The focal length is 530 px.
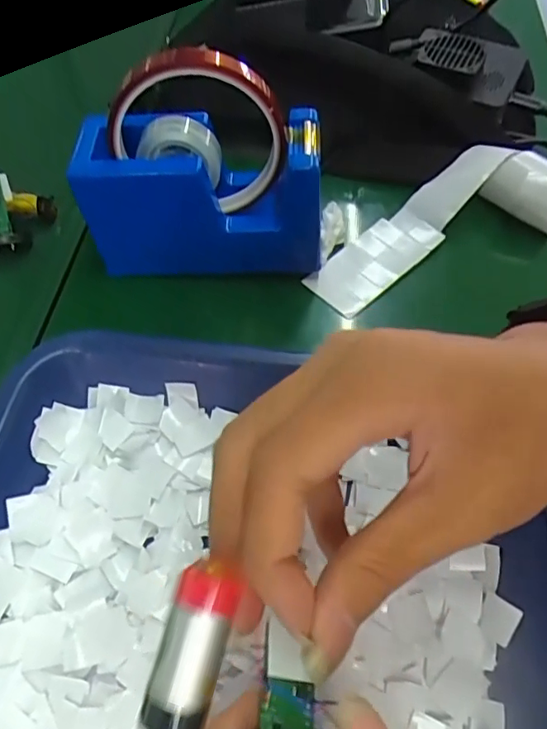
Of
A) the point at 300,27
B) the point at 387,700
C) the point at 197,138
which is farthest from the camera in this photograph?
the point at 300,27

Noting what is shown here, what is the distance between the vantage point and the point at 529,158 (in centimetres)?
34.1

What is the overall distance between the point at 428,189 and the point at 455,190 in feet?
0.057

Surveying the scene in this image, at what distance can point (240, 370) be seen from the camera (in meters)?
0.261

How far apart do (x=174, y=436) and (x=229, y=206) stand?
0.133 meters

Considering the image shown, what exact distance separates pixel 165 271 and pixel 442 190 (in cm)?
18.7

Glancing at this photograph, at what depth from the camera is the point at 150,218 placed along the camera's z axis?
293 mm

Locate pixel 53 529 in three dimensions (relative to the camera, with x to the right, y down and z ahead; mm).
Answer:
(-96, 72, 234)

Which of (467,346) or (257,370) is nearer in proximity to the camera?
(467,346)

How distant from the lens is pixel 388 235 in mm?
343

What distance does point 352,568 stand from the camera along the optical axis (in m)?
0.147

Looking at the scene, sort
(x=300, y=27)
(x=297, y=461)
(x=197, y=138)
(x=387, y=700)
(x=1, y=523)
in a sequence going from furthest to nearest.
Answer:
(x=300, y=27)
(x=197, y=138)
(x=1, y=523)
(x=387, y=700)
(x=297, y=461)

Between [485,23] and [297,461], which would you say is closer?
[297,461]

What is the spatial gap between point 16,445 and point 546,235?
336 mm

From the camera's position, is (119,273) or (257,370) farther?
(119,273)

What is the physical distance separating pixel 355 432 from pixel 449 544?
4.4cm

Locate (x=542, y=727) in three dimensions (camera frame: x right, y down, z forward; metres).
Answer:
(0.099, 0.134, 0.197)

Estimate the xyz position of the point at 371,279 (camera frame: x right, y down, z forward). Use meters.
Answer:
(0.060, -0.052, 0.325)

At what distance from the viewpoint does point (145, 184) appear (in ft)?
0.898

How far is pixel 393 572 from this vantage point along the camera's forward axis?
14.7 cm

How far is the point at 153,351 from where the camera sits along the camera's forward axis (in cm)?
26.2

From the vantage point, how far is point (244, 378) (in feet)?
0.862

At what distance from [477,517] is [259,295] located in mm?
205
